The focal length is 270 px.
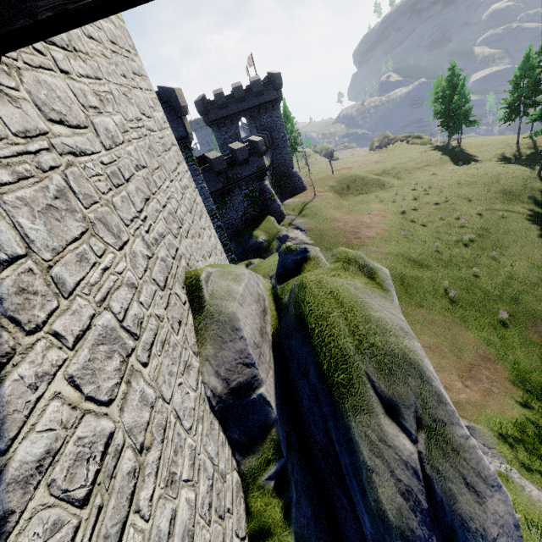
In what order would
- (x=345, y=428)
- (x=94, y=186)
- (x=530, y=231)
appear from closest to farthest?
(x=94, y=186) < (x=345, y=428) < (x=530, y=231)

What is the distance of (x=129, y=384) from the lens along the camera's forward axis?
8.61ft

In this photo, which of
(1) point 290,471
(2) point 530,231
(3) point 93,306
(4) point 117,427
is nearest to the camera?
(4) point 117,427

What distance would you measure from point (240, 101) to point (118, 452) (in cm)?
4130

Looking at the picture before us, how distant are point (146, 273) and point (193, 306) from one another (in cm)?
138

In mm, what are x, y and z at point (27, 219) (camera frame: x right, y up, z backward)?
(-1876, 395, -2088)

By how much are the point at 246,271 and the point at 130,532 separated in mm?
4687

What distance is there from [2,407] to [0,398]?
2.1 inches

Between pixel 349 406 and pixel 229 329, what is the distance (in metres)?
2.36

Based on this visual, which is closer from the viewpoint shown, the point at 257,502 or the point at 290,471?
the point at 257,502

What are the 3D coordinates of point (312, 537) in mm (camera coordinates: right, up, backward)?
(685, -4350, -4426)

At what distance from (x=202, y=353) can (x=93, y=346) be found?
2.38m

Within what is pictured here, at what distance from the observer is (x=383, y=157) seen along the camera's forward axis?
2325 inches

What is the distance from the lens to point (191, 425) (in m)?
3.56

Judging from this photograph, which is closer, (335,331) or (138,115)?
(335,331)

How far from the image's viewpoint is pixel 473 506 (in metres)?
4.60

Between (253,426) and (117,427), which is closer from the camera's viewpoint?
(117,427)

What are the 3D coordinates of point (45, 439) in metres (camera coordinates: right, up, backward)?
(-1.41, -1.05, -1.70)

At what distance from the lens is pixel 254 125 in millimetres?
45344

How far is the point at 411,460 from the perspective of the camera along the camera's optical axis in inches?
174

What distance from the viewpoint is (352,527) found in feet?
14.6

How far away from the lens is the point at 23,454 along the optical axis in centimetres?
155

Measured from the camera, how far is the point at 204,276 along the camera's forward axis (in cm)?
510
